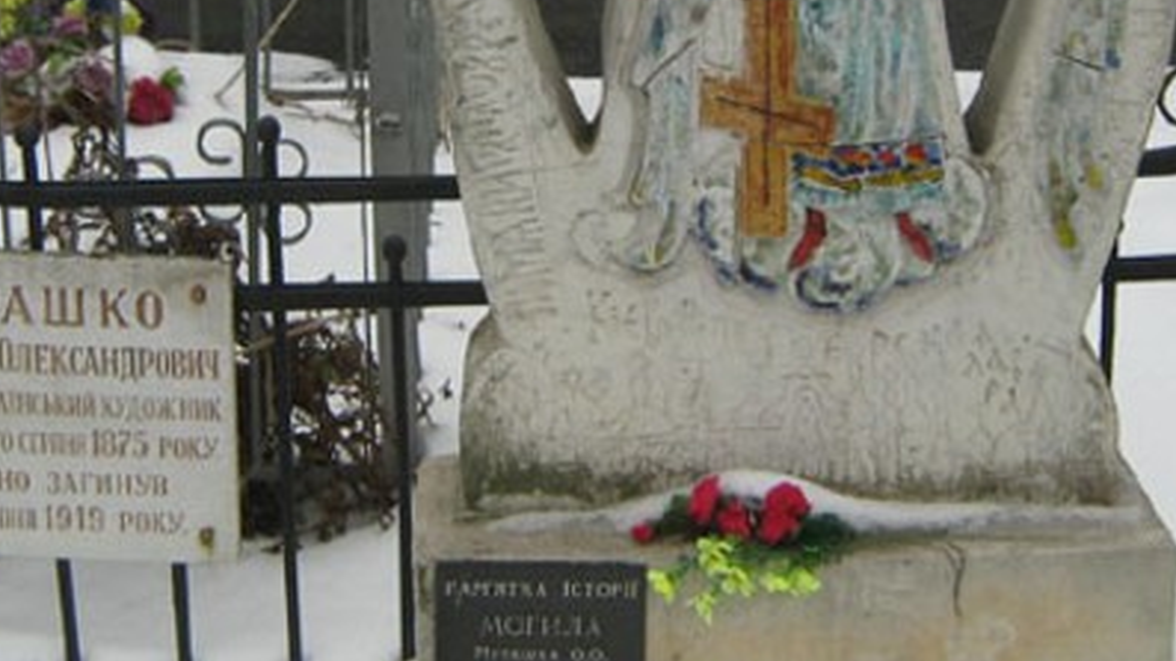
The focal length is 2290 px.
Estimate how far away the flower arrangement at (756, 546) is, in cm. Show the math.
Edge pixels: (648, 584), (855, 531)
Physical span ≈ 30.1 cm
Span in pixels = sqrt((855 - 648)^2 + (584 - 531)^2) = 214 px
Distance = focal length * physical span / span in pixels = 2290 * 30.1 / 214 = 322.1 cm
